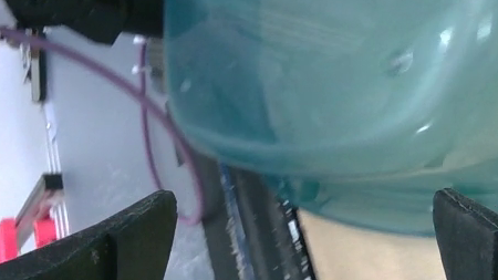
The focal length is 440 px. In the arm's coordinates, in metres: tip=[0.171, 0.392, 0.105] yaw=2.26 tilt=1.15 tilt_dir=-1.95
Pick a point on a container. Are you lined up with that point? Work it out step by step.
Container: pixel (387, 24)
Where the gripper would land if lowered straight down: (445, 185)
Gap right in the image ≈ -0.032 m
Gap up in the image ≈ 0.087 m
Image right, in the arm's axes = (cos(yaw), sin(yaw)) = (cos(2.26), sin(2.26)) = (-0.636, 0.772)
Image up, in the arm's axes = (-sin(yaw), cos(yaw)) = (-0.772, -0.636)
Move = gap right × image right + gap up × image up = -0.032 × (-0.636, 0.772) + 0.087 × (-0.772, -0.636) = (-0.047, -0.080) m
Goal = tip + move = (0.171, 0.392) + (-0.047, -0.080) = (0.124, 0.312) m
Distance to move = √((-0.047)² + (-0.080)²) = 0.093 m
Lined up (within 0.02 m)? 0.093 ≥ 0.02, so no
